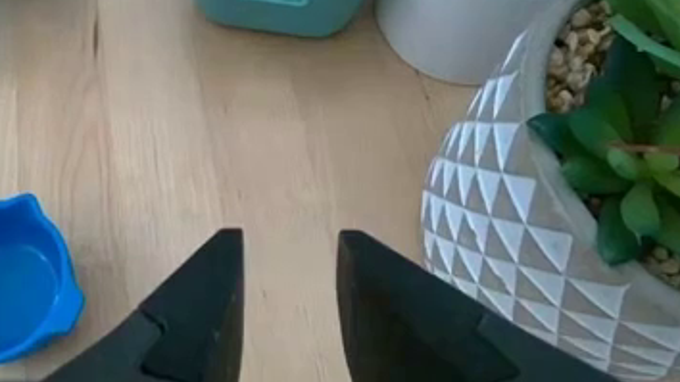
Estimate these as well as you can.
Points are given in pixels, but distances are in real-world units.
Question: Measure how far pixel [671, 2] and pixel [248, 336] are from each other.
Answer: 186 mm

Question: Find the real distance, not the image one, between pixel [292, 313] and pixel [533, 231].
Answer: 112 mm

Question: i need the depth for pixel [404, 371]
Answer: 78 mm

